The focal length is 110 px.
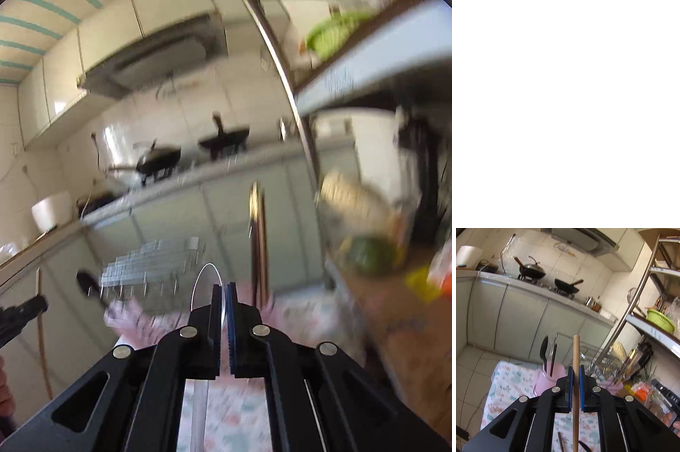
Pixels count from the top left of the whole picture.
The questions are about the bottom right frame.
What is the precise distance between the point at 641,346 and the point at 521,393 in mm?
793

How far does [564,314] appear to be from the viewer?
3.131 feet

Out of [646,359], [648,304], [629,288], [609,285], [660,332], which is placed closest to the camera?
[660,332]

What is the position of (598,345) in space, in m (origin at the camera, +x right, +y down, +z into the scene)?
(0.368, 0.061, 1.242)

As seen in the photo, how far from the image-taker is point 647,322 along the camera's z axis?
0.424 meters

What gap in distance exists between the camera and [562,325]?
3.290 ft

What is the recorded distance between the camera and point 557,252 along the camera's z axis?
3.460 feet

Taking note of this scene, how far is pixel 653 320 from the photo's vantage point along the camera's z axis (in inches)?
16.71

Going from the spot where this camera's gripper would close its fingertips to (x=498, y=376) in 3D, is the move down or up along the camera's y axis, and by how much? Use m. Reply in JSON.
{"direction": "down", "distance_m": 0.091}

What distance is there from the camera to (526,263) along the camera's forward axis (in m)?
1.031

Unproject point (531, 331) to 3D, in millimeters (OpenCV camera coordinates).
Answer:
(-339, -78, 950)

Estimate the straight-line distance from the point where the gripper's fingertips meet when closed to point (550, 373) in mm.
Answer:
129

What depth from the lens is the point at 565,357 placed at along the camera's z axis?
1.210 metres

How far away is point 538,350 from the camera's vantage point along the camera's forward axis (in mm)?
1077

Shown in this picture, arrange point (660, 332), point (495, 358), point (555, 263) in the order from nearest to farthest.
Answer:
point (660, 332)
point (495, 358)
point (555, 263)

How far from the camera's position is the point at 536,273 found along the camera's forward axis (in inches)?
34.98

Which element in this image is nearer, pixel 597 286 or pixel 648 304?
pixel 648 304

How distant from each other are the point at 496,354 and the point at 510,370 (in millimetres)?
832

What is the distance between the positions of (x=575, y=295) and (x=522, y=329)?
0.917 meters

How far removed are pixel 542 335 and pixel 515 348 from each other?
32.2 centimetres

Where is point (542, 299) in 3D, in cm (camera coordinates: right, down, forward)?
(-21.4, -34.2, 83.5)

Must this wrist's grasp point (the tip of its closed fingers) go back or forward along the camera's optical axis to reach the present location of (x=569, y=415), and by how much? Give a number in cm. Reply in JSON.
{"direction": "forward", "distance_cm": 17.3}

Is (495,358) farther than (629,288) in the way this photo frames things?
No

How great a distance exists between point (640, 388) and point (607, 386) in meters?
0.422

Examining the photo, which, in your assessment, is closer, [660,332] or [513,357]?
[660,332]

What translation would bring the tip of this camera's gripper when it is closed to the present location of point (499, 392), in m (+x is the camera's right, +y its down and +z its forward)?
(-0.236, 0.128, 0.128)

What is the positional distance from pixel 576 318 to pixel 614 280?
955 mm
